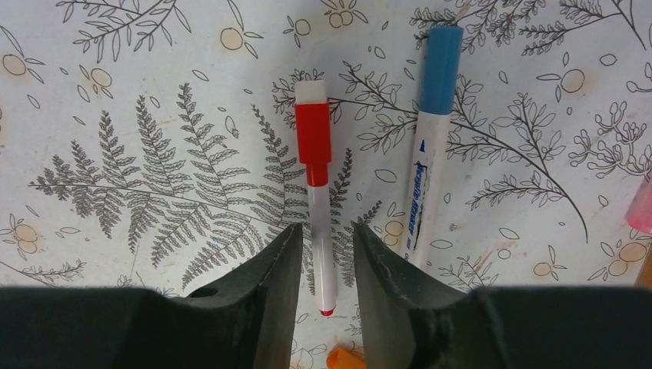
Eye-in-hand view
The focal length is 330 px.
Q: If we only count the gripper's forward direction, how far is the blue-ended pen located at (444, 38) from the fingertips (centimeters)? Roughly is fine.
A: 4cm
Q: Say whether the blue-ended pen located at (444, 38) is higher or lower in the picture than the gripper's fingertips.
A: higher
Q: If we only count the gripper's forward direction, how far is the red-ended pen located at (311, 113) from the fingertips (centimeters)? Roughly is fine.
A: 2cm
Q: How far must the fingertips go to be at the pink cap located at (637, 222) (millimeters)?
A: 143mm
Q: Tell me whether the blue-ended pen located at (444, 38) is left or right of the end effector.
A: right
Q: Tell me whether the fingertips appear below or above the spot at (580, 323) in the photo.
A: above
